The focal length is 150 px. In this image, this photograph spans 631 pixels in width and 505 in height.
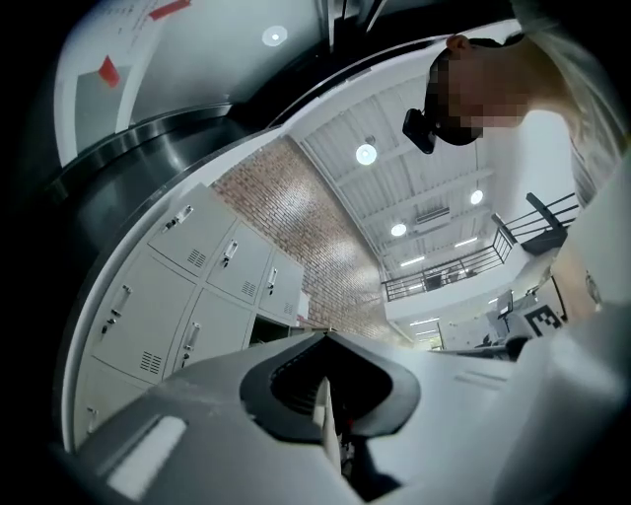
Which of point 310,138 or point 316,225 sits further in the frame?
point 310,138

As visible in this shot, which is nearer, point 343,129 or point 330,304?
point 330,304

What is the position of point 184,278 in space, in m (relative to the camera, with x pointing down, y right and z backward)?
(0.096, -0.533, -0.479)

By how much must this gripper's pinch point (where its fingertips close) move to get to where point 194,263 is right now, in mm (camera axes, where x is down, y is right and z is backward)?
(-15, -531, -419)

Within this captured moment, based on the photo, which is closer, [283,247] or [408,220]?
[283,247]

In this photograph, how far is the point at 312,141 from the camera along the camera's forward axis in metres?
3.302

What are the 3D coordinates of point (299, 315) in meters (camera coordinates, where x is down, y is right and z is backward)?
(0.638, -0.192, -1.499)

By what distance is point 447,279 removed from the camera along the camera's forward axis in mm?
3843

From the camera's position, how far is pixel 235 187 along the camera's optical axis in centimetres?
131.7

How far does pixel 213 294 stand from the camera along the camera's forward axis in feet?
1.846

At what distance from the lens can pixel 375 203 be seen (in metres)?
4.419

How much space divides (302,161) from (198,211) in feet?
9.812

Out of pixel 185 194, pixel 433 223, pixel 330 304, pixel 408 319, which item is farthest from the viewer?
pixel 433 223

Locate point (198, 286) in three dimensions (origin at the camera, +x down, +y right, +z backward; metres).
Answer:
(0.133, -0.496, -0.518)

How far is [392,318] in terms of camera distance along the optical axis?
11.766 feet

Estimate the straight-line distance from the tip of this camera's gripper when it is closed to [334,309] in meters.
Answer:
2.146

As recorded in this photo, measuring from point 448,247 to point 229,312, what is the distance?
714.6 cm

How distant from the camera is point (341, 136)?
3153mm

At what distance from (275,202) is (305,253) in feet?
2.511

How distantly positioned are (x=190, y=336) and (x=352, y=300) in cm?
258.8

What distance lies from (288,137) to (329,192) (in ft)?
5.467

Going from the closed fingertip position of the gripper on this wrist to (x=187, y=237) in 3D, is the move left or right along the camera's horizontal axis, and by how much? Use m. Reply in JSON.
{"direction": "left", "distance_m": 0.574}

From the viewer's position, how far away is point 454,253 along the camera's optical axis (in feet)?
15.560

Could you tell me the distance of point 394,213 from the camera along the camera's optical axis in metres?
4.495

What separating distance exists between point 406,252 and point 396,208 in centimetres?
204.9

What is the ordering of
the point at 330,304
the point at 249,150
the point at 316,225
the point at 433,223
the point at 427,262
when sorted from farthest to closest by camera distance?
1. the point at 427,262
2. the point at 433,223
3. the point at 316,225
4. the point at 330,304
5. the point at 249,150

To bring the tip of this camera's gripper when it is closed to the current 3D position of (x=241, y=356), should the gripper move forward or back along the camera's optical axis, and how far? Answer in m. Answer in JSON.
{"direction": "back", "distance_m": 0.045}
